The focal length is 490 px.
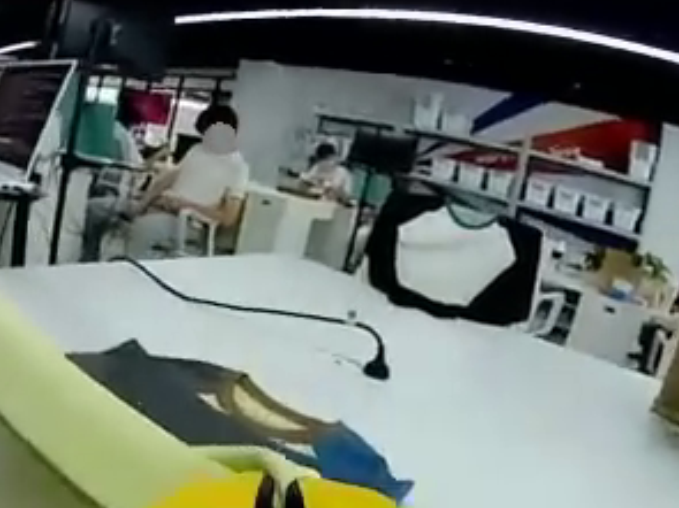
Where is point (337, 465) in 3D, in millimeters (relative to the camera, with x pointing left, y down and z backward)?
(-1, 180, -385)

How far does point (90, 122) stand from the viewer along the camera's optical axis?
184.1cm

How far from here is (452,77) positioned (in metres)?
5.361

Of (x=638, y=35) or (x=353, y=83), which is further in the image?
(x=353, y=83)

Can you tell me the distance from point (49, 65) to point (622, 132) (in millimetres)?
5260

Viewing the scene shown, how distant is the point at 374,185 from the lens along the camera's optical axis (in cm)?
419.1

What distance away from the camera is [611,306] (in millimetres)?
2551

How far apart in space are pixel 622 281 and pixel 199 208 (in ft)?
8.298

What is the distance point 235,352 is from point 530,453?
1.264 ft

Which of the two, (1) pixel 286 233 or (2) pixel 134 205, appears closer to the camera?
(2) pixel 134 205

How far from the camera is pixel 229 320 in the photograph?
0.711 m

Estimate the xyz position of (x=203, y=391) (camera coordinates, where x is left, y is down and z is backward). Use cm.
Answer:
(13.4, 13.9, -45.8)

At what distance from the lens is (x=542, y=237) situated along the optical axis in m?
1.185

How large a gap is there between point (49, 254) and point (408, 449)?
1981 mm

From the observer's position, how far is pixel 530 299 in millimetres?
1139

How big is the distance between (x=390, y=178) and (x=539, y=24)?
1856 mm

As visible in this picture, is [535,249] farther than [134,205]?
No

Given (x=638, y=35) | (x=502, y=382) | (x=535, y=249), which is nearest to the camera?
(x=502, y=382)

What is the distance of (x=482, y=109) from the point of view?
206.80 inches

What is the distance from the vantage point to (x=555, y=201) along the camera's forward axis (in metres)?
4.698

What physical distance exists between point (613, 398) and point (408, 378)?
0.420m

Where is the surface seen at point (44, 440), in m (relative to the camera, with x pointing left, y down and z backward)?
(0.103, 0.068, -0.141)

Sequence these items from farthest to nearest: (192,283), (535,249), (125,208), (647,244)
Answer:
(647,244) > (125,208) > (535,249) > (192,283)
